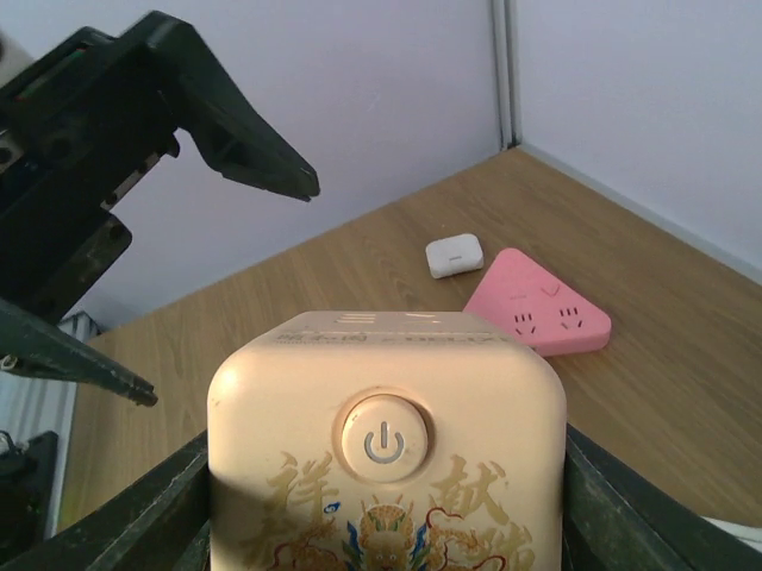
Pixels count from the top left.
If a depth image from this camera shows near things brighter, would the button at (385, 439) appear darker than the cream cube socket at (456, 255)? no
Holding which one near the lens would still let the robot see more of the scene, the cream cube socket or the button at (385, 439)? the button
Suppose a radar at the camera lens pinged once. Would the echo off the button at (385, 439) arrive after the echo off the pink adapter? no
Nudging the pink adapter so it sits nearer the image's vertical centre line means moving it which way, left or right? left
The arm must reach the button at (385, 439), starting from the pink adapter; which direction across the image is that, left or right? left
